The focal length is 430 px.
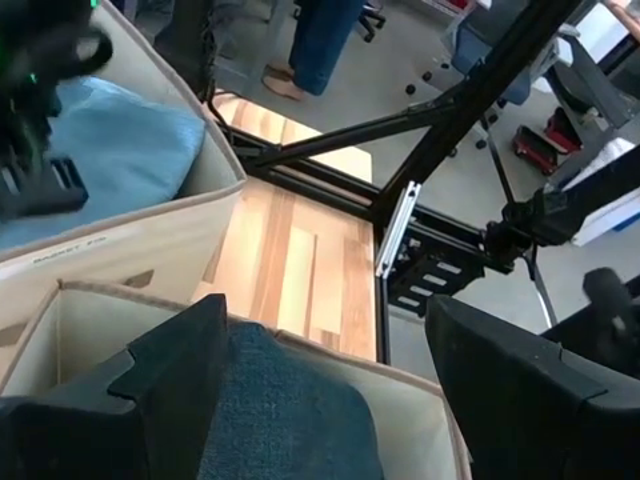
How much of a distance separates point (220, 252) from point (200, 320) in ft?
1.573

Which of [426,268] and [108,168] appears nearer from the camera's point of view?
[108,168]

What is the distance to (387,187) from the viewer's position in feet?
2.194

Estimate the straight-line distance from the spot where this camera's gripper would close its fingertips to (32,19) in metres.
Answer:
0.180

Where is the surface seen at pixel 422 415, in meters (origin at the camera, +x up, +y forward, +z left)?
(-0.128, 0.320, -0.074)

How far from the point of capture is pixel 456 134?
587 mm

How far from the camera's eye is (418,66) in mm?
3017

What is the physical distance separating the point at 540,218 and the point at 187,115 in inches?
22.81

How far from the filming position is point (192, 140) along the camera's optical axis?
37.2 centimetres

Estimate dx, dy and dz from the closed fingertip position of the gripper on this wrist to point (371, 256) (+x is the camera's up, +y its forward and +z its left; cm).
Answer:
(-0.5, 56.2, -7.5)

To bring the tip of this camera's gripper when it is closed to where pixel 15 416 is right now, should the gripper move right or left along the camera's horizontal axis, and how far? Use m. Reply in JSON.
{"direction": "left", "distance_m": 0.027}

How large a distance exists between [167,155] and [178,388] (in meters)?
0.325

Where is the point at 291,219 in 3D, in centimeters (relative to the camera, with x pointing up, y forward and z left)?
(3.1, 64.8, 4.5)

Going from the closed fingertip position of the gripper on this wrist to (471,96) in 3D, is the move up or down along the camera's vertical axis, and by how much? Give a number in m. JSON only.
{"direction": "up", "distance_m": 0.198}

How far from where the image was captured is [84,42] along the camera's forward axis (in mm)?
207

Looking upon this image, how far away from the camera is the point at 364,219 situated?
70.7cm

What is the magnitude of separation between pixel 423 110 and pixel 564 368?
547mm

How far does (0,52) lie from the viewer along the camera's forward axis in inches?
6.65

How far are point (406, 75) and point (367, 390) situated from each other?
2.846 meters

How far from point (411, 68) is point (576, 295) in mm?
1718

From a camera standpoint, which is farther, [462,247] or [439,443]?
[462,247]

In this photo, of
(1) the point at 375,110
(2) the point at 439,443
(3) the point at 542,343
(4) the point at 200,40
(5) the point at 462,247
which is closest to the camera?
(3) the point at 542,343

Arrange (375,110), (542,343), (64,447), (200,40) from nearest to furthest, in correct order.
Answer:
(64,447) < (542,343) < (200,40) < (375,110)

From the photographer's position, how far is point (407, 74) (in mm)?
2874

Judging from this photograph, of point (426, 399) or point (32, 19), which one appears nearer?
point (32, 19)

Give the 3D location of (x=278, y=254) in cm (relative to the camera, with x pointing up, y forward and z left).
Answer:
(-1.9, 59.4, 5.9)

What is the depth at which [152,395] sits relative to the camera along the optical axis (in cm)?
6.1
